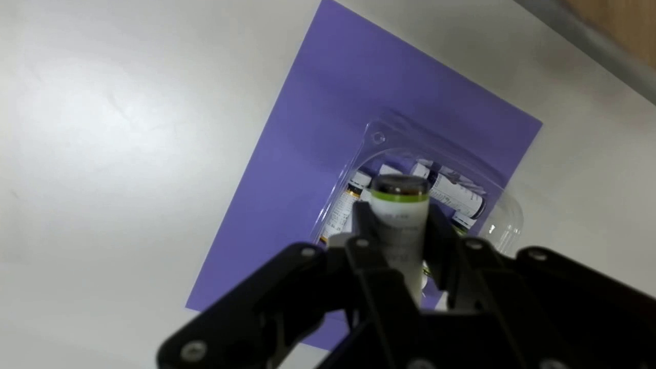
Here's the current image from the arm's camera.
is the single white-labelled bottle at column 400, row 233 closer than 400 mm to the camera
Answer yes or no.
Yes
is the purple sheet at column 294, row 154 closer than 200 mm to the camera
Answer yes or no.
No
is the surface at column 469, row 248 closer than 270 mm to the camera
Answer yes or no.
Yes
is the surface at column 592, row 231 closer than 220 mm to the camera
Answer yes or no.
No
